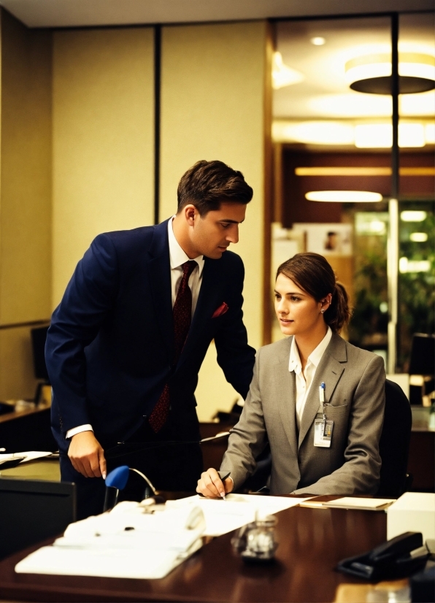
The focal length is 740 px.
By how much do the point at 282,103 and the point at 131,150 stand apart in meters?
1.25

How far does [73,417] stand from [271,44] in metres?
3.75

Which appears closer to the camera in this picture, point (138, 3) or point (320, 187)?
point (138, 3)

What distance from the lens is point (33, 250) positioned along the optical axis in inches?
204

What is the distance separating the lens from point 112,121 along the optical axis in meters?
5.31

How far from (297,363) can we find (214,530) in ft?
2.96

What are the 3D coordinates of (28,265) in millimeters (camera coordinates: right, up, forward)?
(-1306, 250, 5133)

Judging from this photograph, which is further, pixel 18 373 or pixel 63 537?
pixel 18 373

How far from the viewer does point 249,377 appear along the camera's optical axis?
2.67m

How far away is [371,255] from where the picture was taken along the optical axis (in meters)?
7.39

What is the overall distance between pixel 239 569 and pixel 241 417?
109 cm

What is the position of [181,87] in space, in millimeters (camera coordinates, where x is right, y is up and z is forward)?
(-254, 1503, 5219)

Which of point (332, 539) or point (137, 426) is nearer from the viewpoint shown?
point (332, 539)

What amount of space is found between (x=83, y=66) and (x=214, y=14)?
40.9 inches

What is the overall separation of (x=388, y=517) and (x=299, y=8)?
4133mm

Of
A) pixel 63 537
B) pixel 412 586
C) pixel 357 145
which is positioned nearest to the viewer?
pixel 412 586

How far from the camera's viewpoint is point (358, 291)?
7195 millimetres

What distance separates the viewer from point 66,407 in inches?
89.5

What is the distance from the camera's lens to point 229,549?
1502 millimetres

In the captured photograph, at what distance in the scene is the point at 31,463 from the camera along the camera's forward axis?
2.06m

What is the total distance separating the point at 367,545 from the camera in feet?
5.09

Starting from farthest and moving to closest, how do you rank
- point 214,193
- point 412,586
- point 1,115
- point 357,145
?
point 357,145, point 1,115, point 214,193, point 412,586

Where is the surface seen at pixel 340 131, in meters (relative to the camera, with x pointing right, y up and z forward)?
(1.00, 1.38, 6.02)
